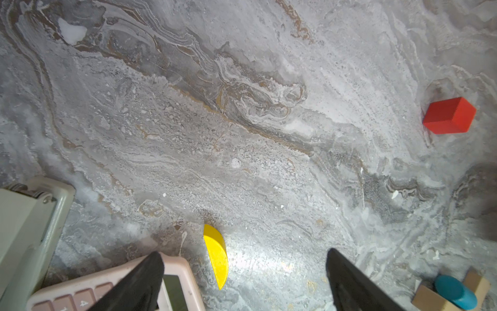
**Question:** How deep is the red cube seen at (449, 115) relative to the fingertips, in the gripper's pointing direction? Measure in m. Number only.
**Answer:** 0.142

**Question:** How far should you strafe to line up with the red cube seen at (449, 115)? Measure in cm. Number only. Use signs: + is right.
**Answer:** +24.2

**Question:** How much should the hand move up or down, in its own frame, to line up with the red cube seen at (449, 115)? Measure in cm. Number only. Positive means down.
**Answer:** -3.8

